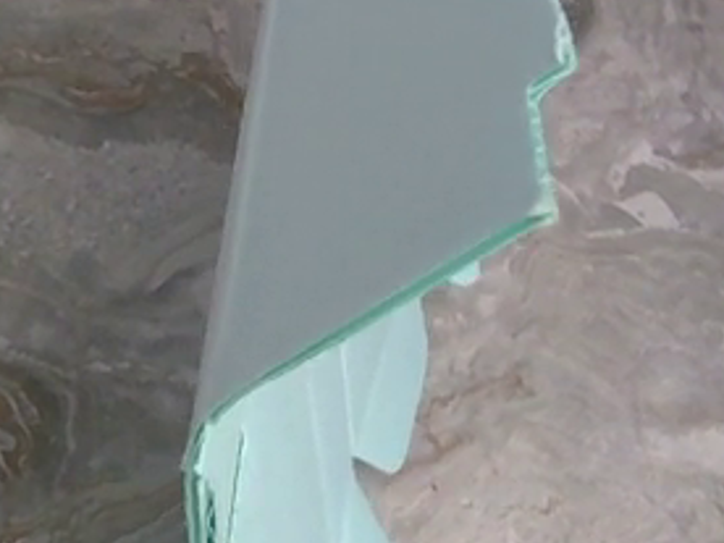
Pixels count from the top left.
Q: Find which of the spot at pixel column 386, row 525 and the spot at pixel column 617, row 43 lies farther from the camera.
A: the spot at pixel column 617, row 43
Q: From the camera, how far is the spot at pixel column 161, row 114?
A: 38.1 centimeters
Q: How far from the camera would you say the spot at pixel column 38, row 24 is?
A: 36.8 centimeters
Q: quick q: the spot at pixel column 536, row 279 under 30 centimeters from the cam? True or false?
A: false
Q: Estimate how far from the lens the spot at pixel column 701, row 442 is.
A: 46.1 centimeters
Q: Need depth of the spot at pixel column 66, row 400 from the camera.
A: 31.6 centimeters
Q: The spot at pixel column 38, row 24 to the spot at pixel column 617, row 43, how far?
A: 31.0 centimeters
